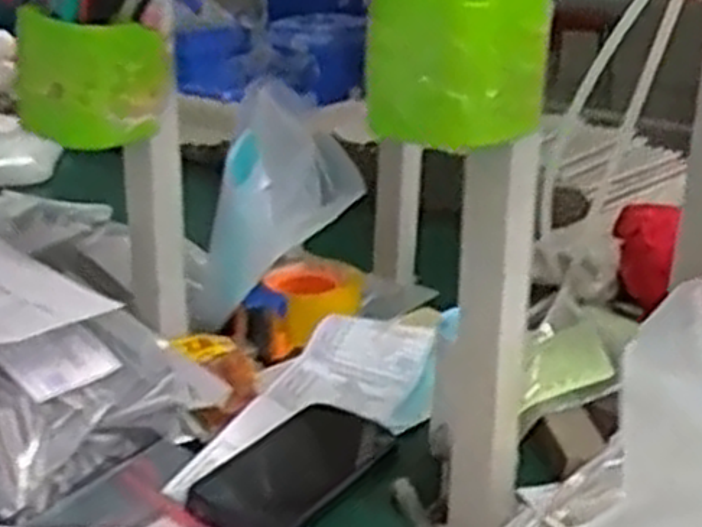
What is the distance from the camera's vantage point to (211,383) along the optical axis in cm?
81.5

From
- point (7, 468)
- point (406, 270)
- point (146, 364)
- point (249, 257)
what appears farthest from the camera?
point (406, 270)

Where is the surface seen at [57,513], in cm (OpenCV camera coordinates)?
(-19.6, 16.7, 69.6)

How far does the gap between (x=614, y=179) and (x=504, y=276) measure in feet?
1.46

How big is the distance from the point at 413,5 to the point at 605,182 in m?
0.56

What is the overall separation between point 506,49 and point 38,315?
39.2 centimetres

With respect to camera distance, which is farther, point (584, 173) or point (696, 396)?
point (584, 173)

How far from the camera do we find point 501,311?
646 mm

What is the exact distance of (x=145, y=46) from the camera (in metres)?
0.71

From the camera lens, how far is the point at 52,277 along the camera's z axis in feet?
2.59

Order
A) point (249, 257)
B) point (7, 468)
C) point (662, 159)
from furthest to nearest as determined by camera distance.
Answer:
point (662, 159)
point (249, 257)
point (7, 468)

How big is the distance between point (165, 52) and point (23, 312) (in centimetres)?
20.7

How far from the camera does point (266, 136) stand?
883mm

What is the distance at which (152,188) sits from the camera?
79.6cm

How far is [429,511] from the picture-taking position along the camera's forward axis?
0.71 metres

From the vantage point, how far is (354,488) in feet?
2.49

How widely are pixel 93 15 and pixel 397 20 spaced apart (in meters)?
0.26

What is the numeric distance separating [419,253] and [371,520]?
1.432 ft

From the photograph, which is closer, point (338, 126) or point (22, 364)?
point (22, 364)

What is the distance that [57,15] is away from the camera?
0.70 m

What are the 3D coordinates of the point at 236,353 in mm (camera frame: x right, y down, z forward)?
(-95, 74, 873)

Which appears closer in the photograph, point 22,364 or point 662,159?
point 22,364

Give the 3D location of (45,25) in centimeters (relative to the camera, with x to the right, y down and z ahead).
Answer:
(-20.4, -15.9, 70.5)
